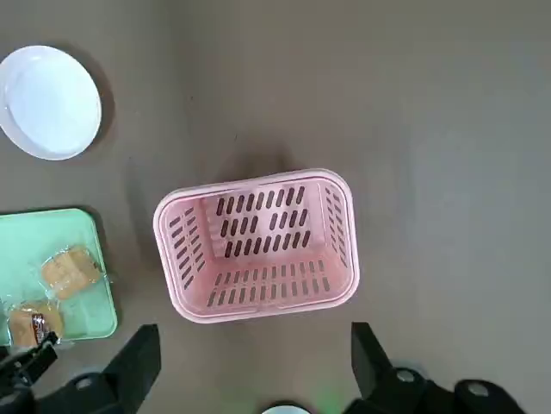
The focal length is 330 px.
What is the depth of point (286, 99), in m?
0.562
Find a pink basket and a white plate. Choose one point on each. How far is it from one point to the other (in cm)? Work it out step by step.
Pink basket: at (263, 246), depth ~ 62.4 cm
White plate: at (50, 103), depth ~ 57.4 cm
Gap in the image plane ~ 44.5 cm
Depth gap = 62.4 - 57.4 = 5.0 cm
Straight-line distance = sqrt(gap in the image plane**2 + depth gap**2) = sqrt(44.5**2 + 5.0**2) = 44.8 cm
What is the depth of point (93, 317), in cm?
66.5
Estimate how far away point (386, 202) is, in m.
0.596
